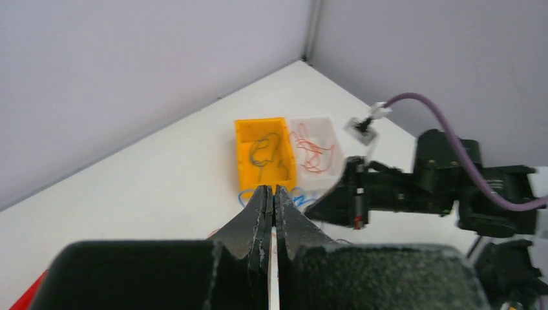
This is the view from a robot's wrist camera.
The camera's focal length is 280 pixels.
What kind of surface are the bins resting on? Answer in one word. Table
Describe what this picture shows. A dark gripper points toward a white table holding a yellow bin and a white bin with cords or loops in them, with a black robot arm and a purple cable on the right.
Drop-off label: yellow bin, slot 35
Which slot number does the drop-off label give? The label gives slot 35.
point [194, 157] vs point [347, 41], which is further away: Point [347, 41]
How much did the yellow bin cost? Can't tell from the photo.
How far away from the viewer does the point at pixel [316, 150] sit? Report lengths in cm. 71.4 cm
